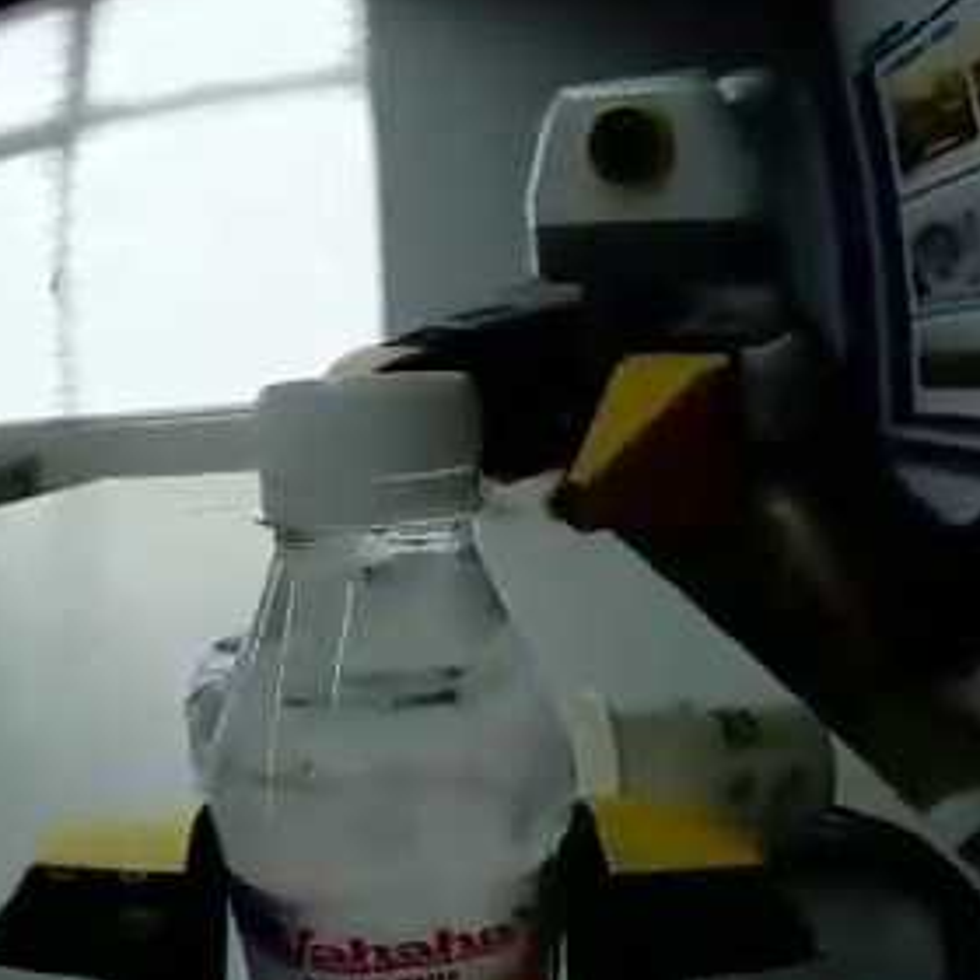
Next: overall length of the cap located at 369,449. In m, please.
0.027

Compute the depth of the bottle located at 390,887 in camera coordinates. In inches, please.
3.1

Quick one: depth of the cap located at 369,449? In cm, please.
8.4

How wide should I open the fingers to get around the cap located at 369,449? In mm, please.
17

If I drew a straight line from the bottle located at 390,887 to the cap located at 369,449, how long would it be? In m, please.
0.053

